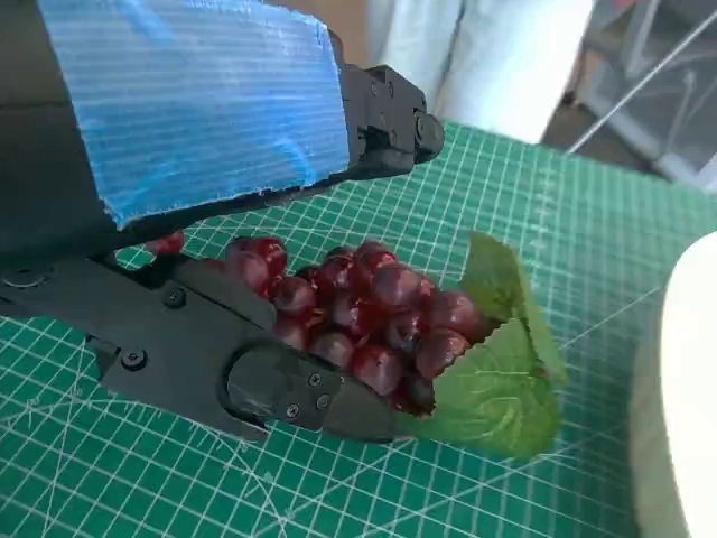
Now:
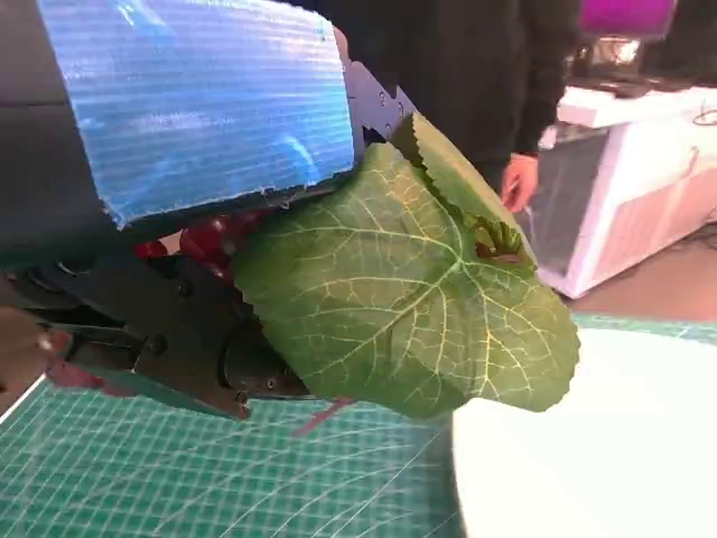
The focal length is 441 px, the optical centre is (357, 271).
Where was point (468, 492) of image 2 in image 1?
[670, 436]
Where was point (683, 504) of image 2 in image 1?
out of view
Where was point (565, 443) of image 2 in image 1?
out of view
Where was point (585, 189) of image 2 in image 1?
out of view
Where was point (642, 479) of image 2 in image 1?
out of view
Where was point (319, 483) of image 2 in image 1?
hidden
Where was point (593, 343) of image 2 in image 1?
out of view
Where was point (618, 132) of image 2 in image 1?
out of view
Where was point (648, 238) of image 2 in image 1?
out of view
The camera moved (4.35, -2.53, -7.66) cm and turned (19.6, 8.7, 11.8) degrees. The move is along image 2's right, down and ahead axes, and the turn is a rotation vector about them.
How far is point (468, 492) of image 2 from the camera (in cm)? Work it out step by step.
In image 1: (670, 436)
Lens distortion: small
With the camera's turn undone = (670, 436) rotated by (-19.6, -8.7, -11.8) degrees = (665, 537)
Disparity in x = 665 - 468 = 197 px
Pixels from centre = 665 - 357 = 308 px
Depth = (focal length * move right - pixels from centre * move ahead) / disparity = (441 * 4.35 - 308 * (-7.66)) / 197 = (1918.35 - (-2359.28)) / 197 = 4277.63 / 197 = 21.7 cm
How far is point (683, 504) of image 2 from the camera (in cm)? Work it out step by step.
In image 1: out of view, so can't triangulate
Depth by eye ~ 26.6 cm
